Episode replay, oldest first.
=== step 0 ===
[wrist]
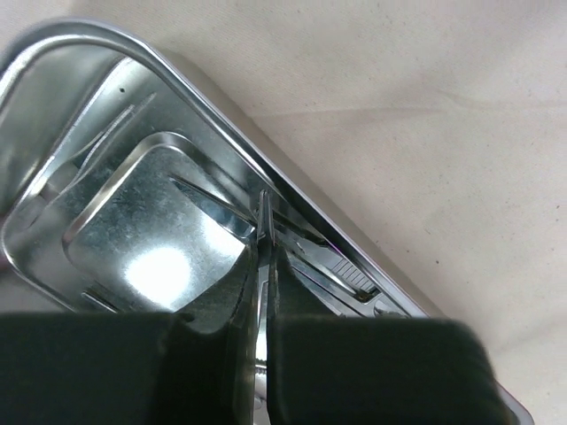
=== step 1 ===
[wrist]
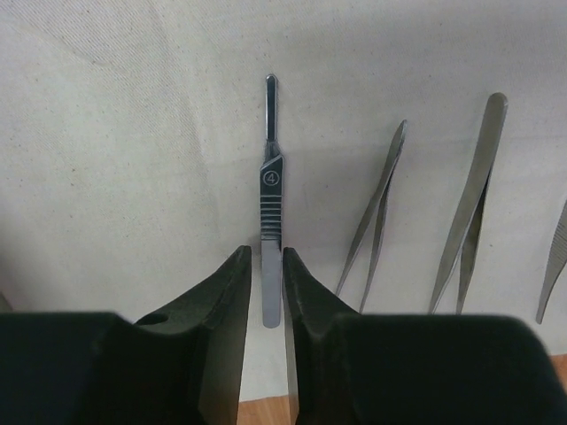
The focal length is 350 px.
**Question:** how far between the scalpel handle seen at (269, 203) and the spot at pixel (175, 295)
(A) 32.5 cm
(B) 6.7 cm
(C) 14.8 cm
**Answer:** (B) 6.7 cm

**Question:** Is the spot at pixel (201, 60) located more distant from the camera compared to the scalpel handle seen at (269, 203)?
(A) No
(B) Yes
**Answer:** (A) No

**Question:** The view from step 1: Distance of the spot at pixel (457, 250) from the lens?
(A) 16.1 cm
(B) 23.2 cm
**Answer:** (A) 16.1 cm

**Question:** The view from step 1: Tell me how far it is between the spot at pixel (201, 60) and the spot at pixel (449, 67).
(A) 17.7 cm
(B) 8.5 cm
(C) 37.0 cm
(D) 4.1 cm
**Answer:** (B) 8.5 cm

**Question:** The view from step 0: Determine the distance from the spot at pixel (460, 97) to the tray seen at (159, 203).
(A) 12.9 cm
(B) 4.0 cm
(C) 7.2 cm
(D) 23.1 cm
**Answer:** (A) 12.9 cm

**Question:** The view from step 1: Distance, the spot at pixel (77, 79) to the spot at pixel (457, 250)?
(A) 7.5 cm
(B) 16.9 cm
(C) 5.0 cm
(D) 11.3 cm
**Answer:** (B) 16.9 cm

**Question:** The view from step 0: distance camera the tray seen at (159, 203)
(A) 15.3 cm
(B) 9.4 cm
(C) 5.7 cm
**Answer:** (A) 15.3 cm

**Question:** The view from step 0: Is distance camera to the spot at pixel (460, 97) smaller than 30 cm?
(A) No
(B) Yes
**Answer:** (B) Yes

